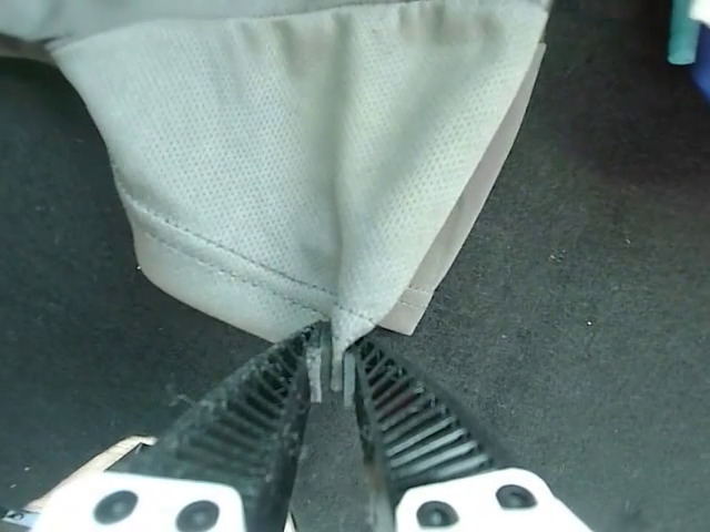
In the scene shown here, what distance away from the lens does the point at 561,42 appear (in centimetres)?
16.4

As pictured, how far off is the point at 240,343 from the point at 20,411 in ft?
0.290

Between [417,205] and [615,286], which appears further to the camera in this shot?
[615,286]

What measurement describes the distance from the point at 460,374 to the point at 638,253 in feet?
0.262

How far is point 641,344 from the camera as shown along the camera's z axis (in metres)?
0.197

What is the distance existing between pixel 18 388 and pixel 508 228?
0.191 metres

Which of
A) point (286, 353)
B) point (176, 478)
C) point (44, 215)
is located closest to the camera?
point (176, 478)

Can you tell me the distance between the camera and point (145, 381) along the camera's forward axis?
7.46 inches

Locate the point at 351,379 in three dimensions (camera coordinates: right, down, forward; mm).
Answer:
(-5, 27, 120)

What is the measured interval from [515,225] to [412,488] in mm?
120

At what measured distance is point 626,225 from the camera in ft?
0.600

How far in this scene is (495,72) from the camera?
0.125 metres

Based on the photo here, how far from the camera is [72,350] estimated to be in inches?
7.26

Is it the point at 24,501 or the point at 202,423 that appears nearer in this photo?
the point at 202,423

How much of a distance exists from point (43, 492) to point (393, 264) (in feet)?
0.590

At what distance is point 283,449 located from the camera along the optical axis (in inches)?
3.68

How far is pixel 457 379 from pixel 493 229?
61 mm

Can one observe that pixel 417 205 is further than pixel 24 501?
No

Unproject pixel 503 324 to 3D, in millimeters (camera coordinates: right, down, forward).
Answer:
(50, 22, 191)

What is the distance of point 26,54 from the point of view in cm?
15.6

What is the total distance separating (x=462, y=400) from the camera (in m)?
0.201

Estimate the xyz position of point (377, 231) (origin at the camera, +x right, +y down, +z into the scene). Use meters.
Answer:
(0.002, -0.009, 0.130)

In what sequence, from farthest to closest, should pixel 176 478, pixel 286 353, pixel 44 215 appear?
1. pixel 44 215
2. pixel 286 353
3. pixel 176 478
